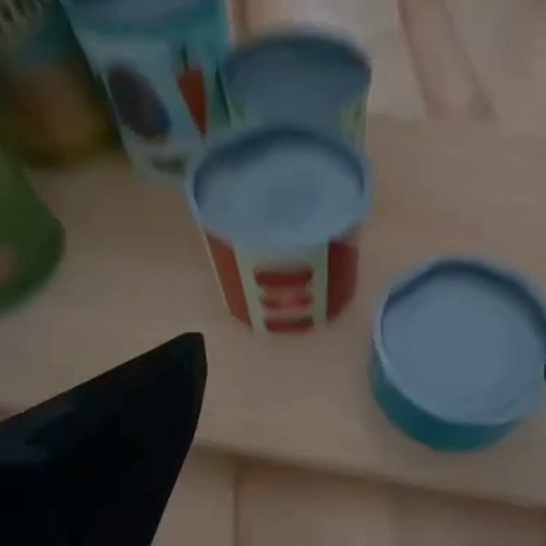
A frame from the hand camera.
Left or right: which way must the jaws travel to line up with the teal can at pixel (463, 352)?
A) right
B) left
A) right
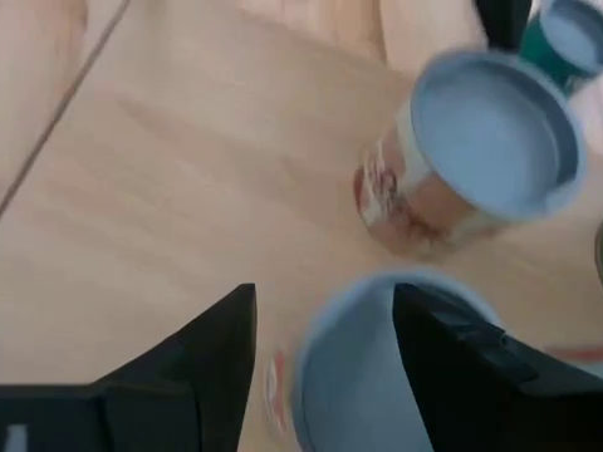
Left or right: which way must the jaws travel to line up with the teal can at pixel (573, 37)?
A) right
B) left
A) right
